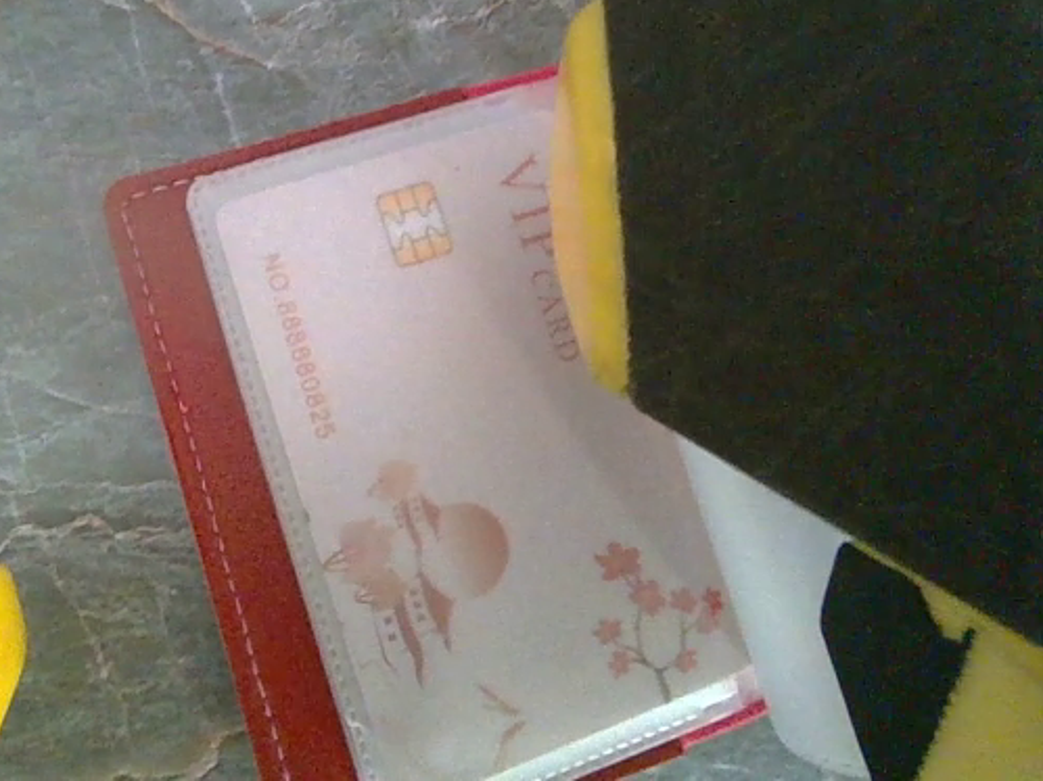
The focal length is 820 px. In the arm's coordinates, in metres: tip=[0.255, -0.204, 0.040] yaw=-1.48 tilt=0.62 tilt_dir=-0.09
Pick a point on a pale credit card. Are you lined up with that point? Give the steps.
Pale credit card: pixel (511, 581)
Where the gripper would land, going straight down: (402, 554)
Offset right in the image ≈ 0.016 m
Offset up in the image ≈ -0.004 m
Image right, in the arm's axes = (cos(yaw), sin(yaw)) = (cos(-1.48), sin(-1.48)) = (0.091, -0.996)
Image up, in the arm's axes = (-sin(yaw), cos(yaw)) = (0.996, 0.091)
Move = offset right * image right + offset up * image up = 0.016 * (0.091, -0.996) + (-0.004) * (0.996, 0.091) = (-0.003, -0.016) m
New position = tip + move = (0.255, -0.204) + (-0.003, -0.016) = (0.252, -0.220) m
Length of the move = sqrt((-0.003)^2 + (-0.016)^2) = 0.016 m
Lined up (within 0.02 m)? 0.016 < 0.02, so yes
